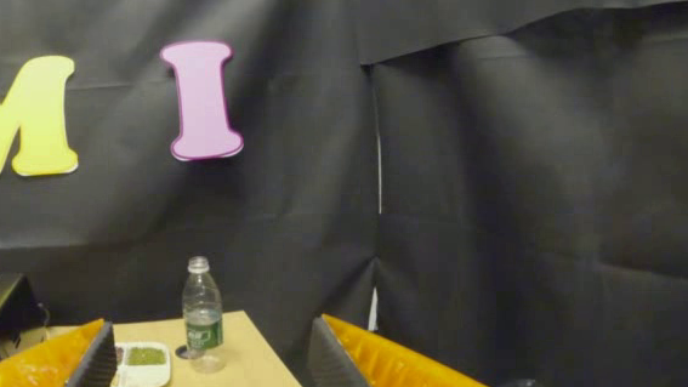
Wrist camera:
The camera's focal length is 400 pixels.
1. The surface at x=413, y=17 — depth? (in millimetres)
802 millimetres.
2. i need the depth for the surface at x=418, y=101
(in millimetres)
857 millimetres.
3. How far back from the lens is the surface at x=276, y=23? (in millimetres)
867 millimetres.
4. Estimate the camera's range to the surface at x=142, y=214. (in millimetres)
762 millimetres.
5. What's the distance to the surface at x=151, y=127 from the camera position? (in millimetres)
759 millimetres.
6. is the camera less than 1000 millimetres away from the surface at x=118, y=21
Yep.
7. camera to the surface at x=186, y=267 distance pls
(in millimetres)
830 millimetres.
